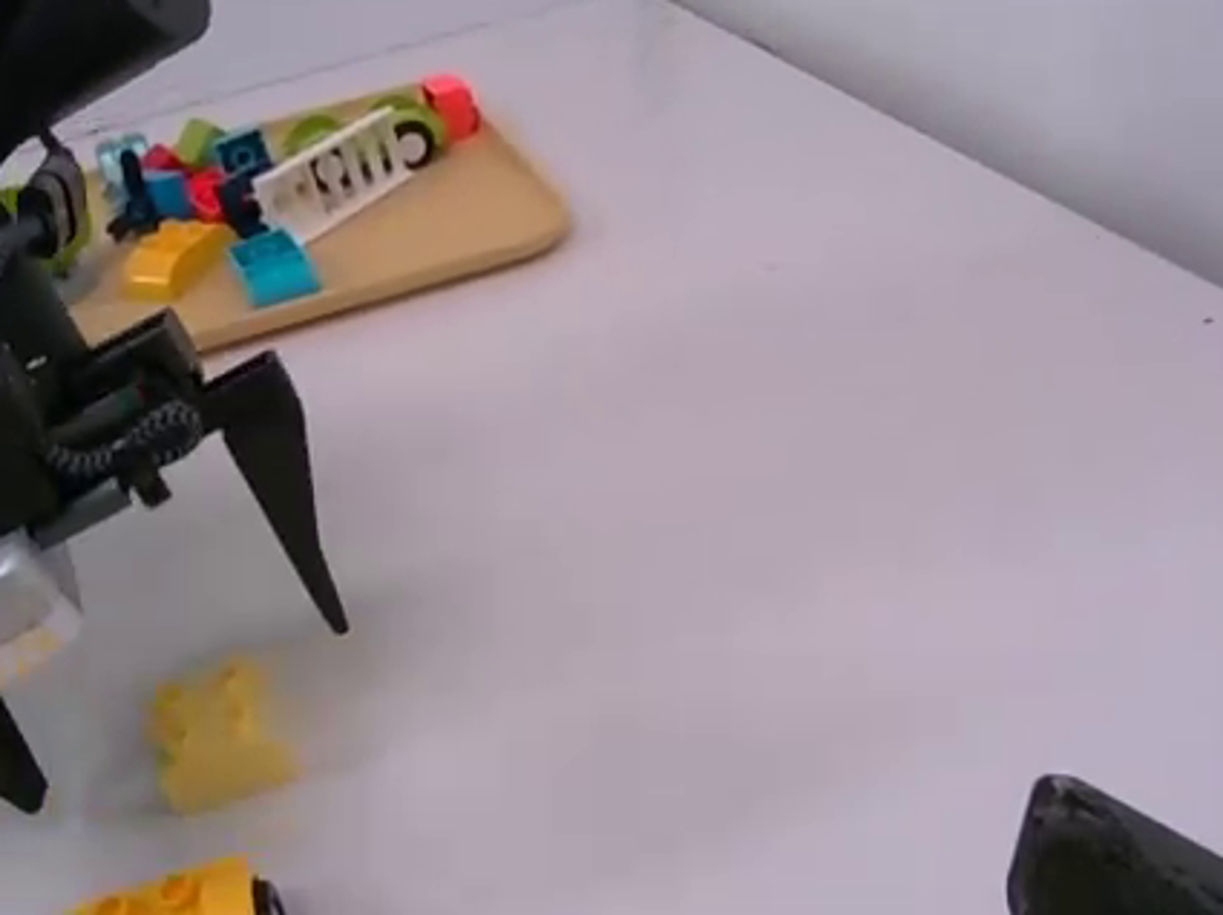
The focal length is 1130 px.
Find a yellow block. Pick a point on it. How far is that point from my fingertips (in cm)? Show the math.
Where the fingertips would meet: at (466, 847), depth ≈ 9.5 cm
Yellow block: at (214, 735), depth ≈ 31.3 cm
Forward = object depth − fingertip depth = 31.3 − 9.5 = 21.8 cm
Right of the fingertips ≈ -6.8 cm
Down from the fingertips ≈ 4.9 cm
Total distance = √(forward² + right² + down²) = √(21.8² + (-6.8)² + 4.9²) = 23.4 cm
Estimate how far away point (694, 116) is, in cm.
66.3
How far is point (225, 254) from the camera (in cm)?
60.1
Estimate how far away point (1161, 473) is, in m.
0.358
